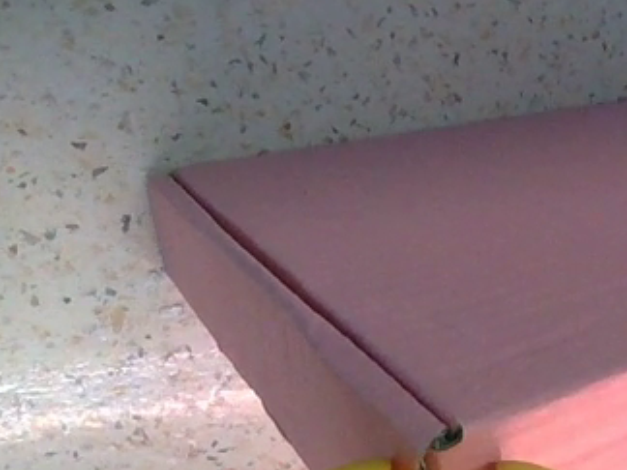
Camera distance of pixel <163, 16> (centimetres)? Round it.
~19 centimetres.
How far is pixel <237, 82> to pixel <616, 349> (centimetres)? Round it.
~13 centimetres.
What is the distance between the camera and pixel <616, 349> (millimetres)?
~96 millimetres.
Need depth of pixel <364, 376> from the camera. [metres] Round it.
~0.10 metres.
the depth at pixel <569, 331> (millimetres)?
~101 millimetres.
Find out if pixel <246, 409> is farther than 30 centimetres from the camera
No.
